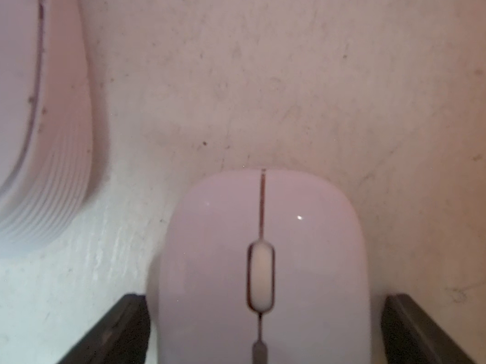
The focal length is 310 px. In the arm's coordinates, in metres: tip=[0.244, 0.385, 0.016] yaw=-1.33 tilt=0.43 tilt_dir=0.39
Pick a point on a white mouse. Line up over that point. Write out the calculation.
White mouse: at (260, 292)
Spot straight below the gripper: (278, 301)
Error right in the image ≈ -0.004 m
Error up in the image ≈ 0.014 m
Image right, in the arm's axes = (cos(yaw), sin(yaw)) = (cos(-1.33), sin(-1.33)) = (0.238, -0.971)
Image up, in the arm's axes = (-sin(yaw), cos(yaw)) = (0.971, 0.238)
Move = error right × image right + error up × image up = -0.004 × (0.238, -0.971) + 0.014 × (0.971, 0.238) = (0.013, 0.007) m
Target = tip + move = (0.244, 0.385) + (0.013, 0.007) = (0.257, 0.392) m
Distance to move = √(0.013² + 0.007²) = 0.015 m
Lined up before moving (within 0.02 m)? 0.015 < 0.02, so yes
